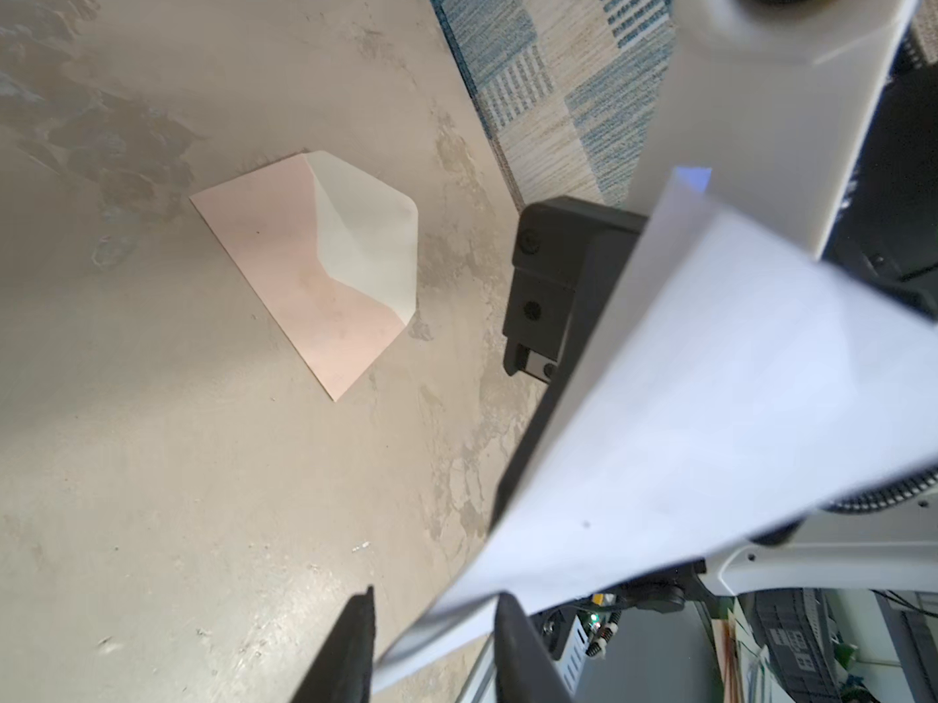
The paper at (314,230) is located 32.2 centimetres from the end effector's fingertips.
